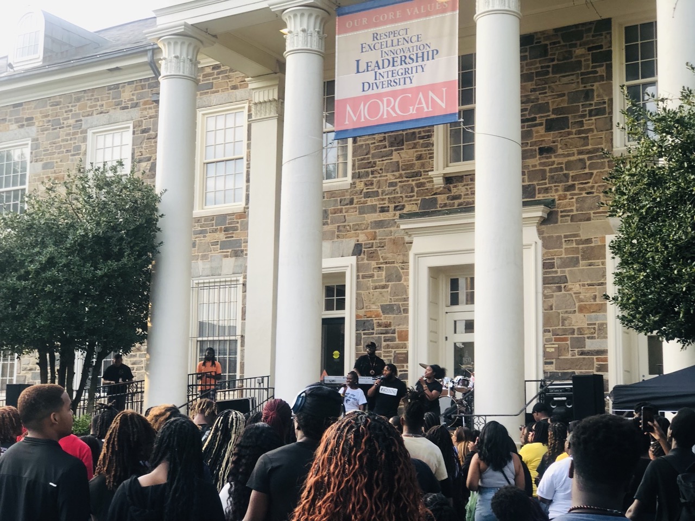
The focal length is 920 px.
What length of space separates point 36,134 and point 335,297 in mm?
8873

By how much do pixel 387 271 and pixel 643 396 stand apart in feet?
31.2

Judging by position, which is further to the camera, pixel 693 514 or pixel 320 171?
pixel 320 171

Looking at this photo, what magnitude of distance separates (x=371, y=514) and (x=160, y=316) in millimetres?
12951

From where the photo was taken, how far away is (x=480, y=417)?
12023 mm

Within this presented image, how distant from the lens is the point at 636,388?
8172 mm

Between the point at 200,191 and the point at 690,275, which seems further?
the point at 200,191

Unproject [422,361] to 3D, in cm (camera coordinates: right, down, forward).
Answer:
(135, 182, 1658)

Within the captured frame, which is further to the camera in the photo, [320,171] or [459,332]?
[459,332]

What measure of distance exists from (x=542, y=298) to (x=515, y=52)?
181 inches

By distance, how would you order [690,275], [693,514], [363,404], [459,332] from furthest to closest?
[459,332], [363,404], [690,275], [693,514]

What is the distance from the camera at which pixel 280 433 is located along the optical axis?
541 centimetres

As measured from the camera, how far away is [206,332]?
62.7ft

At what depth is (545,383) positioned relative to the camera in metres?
14.7

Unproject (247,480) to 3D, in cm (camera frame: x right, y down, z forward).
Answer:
(-49, 109, 458)

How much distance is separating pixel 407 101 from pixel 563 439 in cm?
724

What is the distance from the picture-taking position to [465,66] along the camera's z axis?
1733cm

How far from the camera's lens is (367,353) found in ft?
53.1

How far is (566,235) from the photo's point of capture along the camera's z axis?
51.4 feet

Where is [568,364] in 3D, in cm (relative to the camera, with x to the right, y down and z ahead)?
(364, 172, 1521)

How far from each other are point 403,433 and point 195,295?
1343 cm

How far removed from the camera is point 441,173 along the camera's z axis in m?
17.0

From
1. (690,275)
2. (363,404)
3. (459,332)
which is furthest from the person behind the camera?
(459,332)
